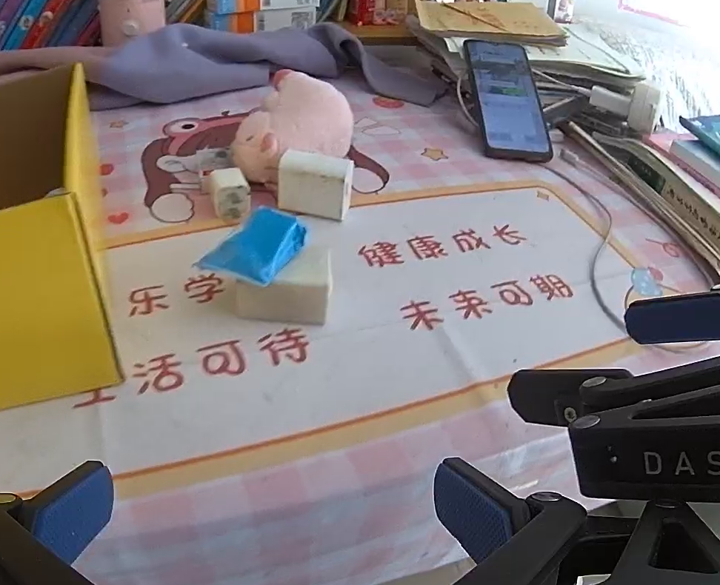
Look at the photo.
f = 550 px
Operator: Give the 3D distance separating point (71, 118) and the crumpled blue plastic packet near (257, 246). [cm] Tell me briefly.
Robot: 12.8 cm or so.
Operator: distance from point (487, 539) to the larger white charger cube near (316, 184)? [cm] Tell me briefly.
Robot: 32.5 cm
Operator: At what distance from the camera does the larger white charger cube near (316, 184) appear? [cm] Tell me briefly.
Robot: Maybe 39.7 cm.
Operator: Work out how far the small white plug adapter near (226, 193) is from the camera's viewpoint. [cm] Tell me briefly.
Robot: Looks like 39.5 cm.
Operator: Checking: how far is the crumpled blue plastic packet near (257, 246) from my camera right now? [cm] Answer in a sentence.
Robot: The camera is 31.0 cm from the crumpled blue plastic packet near (257, 246).
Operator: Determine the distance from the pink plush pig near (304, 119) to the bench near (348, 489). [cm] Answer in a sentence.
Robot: That's roughly 28.9 cm.
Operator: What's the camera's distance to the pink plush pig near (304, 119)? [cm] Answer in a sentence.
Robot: I'd say 42.0 cm.
